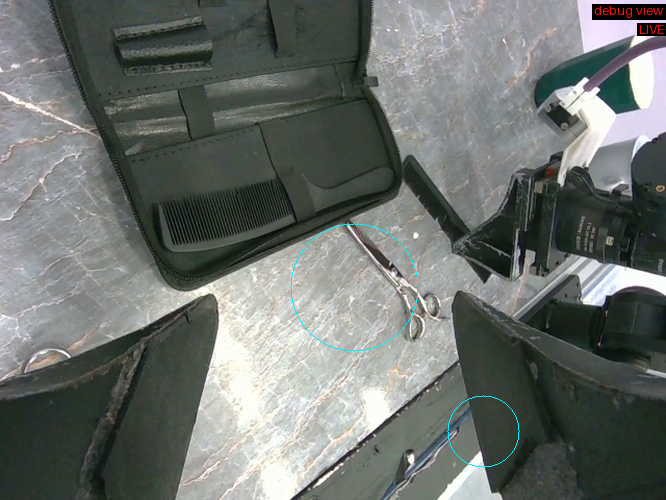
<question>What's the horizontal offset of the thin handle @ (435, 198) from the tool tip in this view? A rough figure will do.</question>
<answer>About 0.10m right.</answer>
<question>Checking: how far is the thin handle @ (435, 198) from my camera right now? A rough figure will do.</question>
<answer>Estimated at 0.42m.</answer>
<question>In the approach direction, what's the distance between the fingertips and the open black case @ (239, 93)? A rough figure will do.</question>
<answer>About 0.18m along the axis.</answer>
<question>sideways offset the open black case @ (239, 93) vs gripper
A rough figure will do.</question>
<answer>0.07m left or so.</answer>
